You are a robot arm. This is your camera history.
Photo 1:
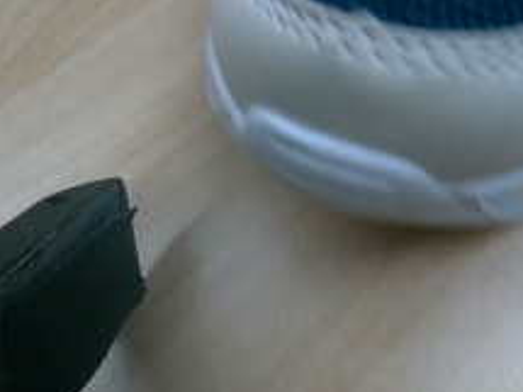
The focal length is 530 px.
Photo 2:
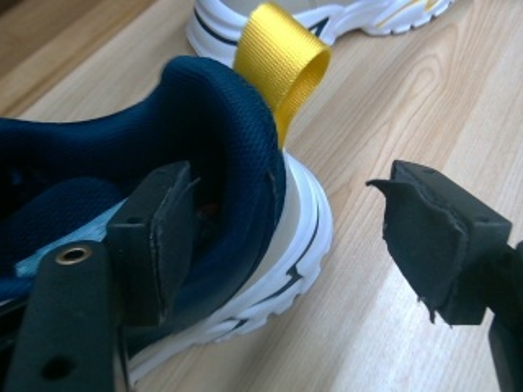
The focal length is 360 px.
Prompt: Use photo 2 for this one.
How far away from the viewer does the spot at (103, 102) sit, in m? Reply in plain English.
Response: Seen from the camera, the spot at (103, 102) lies at a depth of 0.22 m.

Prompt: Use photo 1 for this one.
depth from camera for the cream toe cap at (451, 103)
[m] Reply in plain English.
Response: The picture puts the cream toe cap at (451, 103) at a depth of 0.08 m.

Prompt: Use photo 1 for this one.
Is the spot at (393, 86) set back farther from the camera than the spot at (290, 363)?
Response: no

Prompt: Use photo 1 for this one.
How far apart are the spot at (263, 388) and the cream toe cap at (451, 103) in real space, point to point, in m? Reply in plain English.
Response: The distance separating the spot at (263, 388) and the cream toe cap at (451, 103) is roughly 0.06 m.

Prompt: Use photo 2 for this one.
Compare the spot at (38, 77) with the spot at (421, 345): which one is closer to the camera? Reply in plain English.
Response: In the comparison between the spot at (38, 77) and the spot at (421, 345), the closer to the camera is the spot at (421, 345).

